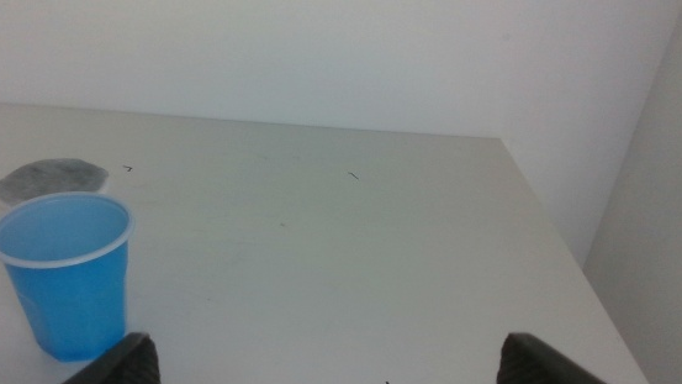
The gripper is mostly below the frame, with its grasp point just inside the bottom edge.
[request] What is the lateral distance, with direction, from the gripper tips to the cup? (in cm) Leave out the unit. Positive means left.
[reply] 12.2
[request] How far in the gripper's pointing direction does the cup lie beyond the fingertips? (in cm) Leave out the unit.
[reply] 14.5
